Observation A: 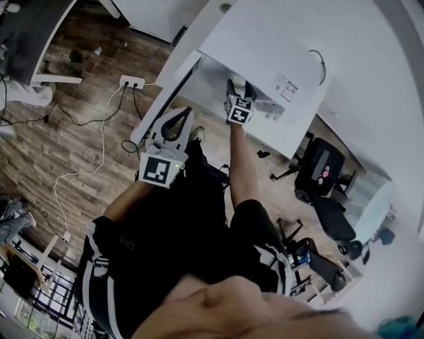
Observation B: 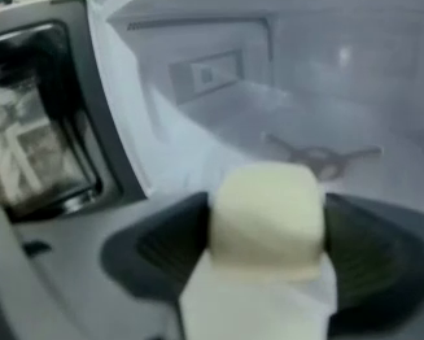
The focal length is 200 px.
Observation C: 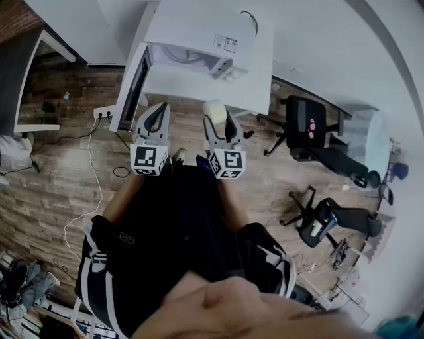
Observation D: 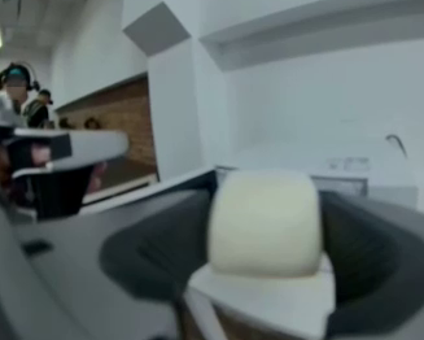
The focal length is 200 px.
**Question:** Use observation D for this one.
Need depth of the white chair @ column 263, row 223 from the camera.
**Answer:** Maybe 8.7 centimetres.

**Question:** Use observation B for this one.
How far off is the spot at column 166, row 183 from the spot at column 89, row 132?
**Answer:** It's about 9.9 centimetres.

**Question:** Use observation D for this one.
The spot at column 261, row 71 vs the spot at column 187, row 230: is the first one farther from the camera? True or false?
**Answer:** true

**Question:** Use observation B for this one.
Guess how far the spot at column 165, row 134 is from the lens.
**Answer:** Around 22.8 centimetres.

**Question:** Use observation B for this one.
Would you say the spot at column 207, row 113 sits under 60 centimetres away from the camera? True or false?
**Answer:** true

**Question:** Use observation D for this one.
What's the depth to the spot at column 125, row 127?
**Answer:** I'd estimate 183.3 centimetres.

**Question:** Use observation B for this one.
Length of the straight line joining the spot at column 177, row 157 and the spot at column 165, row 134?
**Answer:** Roughly 3.3 centimetres.

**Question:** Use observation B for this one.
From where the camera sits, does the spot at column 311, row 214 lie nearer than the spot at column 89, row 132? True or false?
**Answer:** true

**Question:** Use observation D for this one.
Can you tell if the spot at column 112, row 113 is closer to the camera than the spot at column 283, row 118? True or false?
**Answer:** false

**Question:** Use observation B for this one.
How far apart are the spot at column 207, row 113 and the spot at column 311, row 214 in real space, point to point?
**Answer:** I get 21.1 centimetres.

